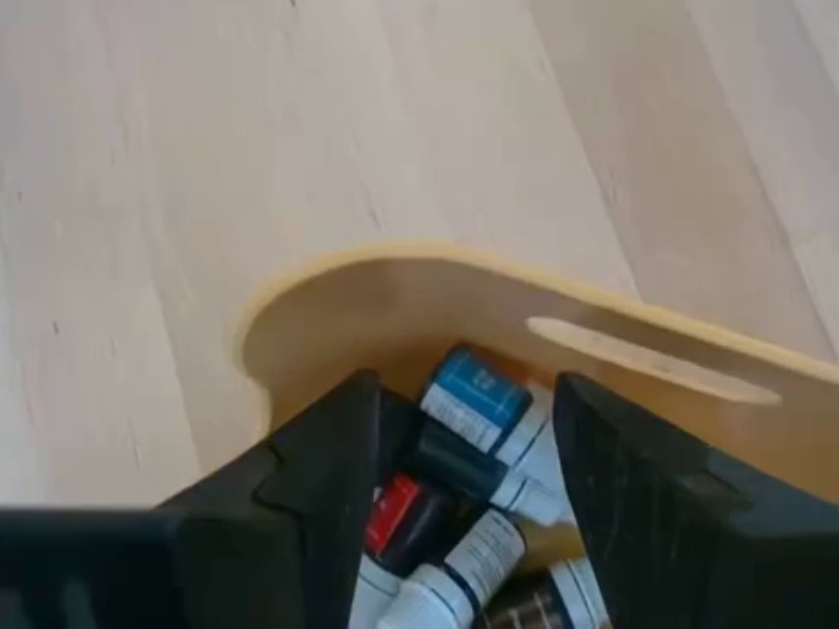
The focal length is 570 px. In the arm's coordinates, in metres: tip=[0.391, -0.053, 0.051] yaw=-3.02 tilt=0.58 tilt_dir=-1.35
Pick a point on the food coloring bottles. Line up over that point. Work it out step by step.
Food coloring bottles: at (460, 471)
Going straight down, the gripper lands at: (466, 413)
Offset right in the image ≈ -0.001 m
Offset up in the image ≈ -0.014 m
Image right, in the arm's axes = (cos(yaw), sin(yaw)) = (cos(-3.02), sin(-3.02)) = (-0.993, -0.121)
Image up, in the arm's axes = (-sin(yaw), cos(yaw)) = (0.121, -0.993)
Move = offset right × image right + offset up × image up = -0.001 × (-0.993, -0.121) + (-0.014) × (0.121, -0.993) = (-0.001, 0.014) m
Goal = tip + move = (0.391, -0.053) + (-0.001, 0.014) = (0.390, -0.039) m
Length of the move = √((-0.001)² + 0.014²) = 0.014 m
Lined up before the move (within 0.02 m)? 0.014 < 0.02, so yes
